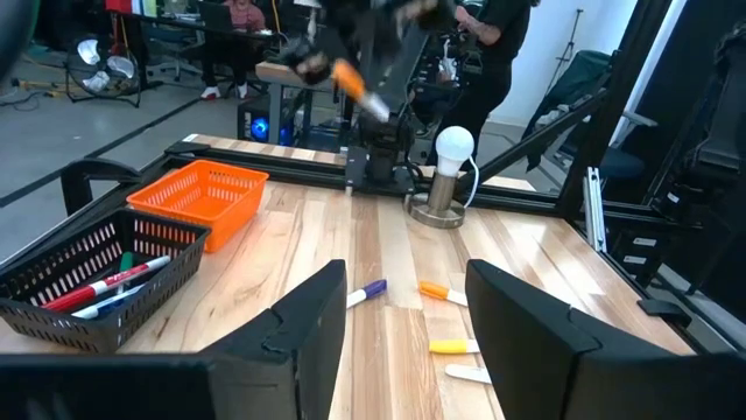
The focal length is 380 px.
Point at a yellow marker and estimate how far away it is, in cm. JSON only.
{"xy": [447, 345], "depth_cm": 37.5}
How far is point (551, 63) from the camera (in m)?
3.653
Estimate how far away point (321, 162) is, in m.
0.733
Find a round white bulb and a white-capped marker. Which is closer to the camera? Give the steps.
Round white bulb: at (455, 144), depth: about 56.9 cm
White-capped marker: at (464, 372), depth: about 35.2 cm
Comparison: 35.2 < 56.9
Closer: white-capped marker
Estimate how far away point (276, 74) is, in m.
1.788
